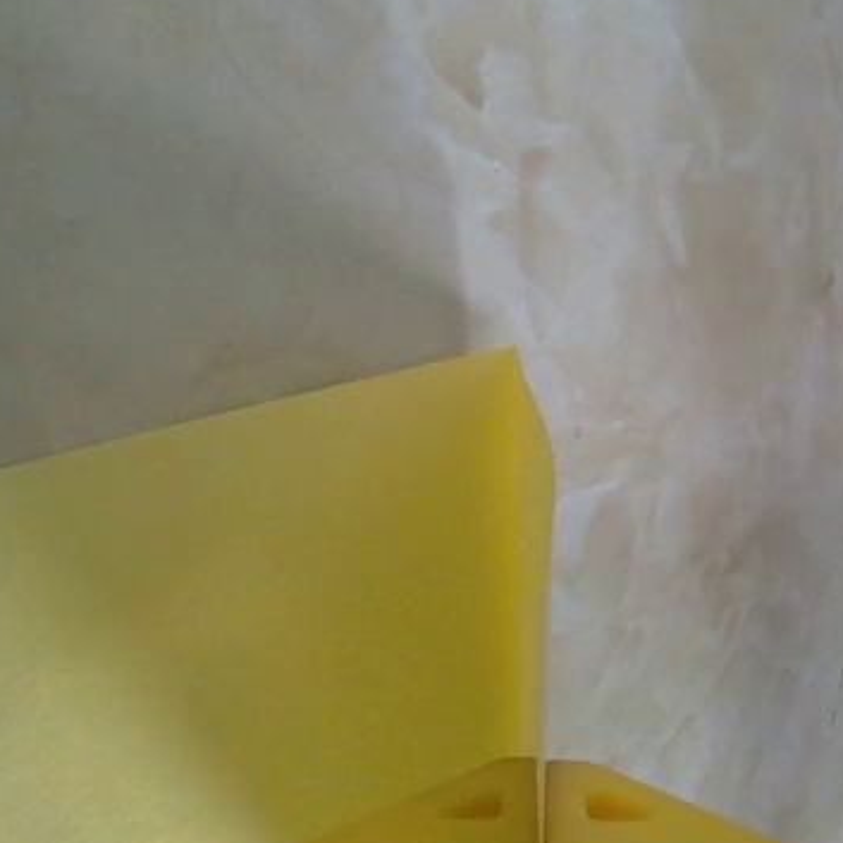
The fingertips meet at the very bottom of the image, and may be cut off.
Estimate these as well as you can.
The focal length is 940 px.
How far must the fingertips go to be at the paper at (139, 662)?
about 2.1in
